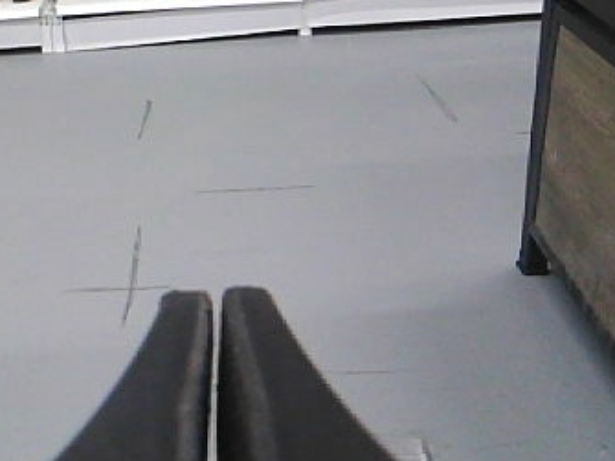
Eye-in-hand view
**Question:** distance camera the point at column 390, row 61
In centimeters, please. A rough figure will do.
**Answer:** about 290 centimeters

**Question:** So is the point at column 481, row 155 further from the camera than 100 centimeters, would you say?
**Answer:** yes

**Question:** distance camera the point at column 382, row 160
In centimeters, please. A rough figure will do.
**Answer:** about 229 centimeters

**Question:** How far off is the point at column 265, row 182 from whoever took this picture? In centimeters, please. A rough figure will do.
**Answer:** about 219 centimeters

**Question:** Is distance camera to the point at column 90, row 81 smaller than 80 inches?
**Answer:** no

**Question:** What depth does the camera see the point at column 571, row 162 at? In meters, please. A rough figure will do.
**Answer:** about 1.57 meters

